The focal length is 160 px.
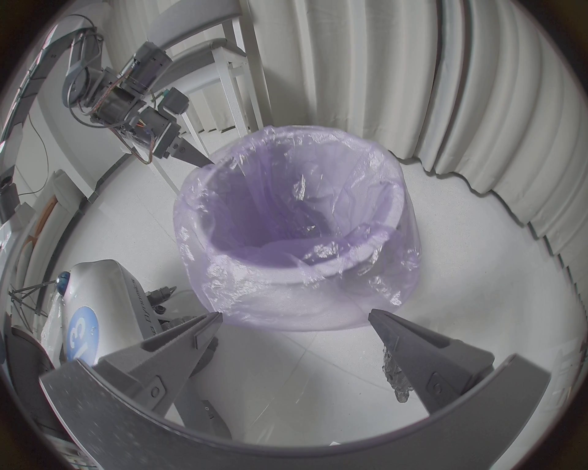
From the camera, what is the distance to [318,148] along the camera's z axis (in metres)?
0.214

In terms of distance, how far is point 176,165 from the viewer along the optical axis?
2.606 feet

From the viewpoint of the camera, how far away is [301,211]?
273mm

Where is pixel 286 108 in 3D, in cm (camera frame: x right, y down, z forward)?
(-3.4, -59.7, 62.8)

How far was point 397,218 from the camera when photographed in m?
0.111

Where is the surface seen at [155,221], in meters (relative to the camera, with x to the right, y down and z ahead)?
(-0.582, -0.055, 0.535)

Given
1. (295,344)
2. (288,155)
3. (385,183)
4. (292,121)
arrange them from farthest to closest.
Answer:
(292,121)
(295,344)
(288,155)
(385,183)

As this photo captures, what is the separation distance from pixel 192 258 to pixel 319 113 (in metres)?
0.694

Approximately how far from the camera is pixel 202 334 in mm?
64

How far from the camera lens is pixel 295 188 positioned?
10.08 inches

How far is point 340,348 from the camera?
252 millimetres

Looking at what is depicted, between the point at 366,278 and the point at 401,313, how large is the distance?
26.7 centimetres

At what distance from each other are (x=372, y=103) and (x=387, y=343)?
65.5 centimetres

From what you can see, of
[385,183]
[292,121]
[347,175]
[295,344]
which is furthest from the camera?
[292,121]

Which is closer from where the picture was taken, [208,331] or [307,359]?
[208,331]

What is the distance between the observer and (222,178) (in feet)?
0.630

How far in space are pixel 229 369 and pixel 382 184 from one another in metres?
0.406

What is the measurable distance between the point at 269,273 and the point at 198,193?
0.131 meters

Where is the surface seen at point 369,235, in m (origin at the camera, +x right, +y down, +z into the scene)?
(0.055, 0.000, 0.109)

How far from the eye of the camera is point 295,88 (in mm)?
554

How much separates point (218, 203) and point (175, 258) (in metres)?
0.383

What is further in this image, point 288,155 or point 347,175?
point 288,155

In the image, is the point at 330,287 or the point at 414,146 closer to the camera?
the point at 330,287
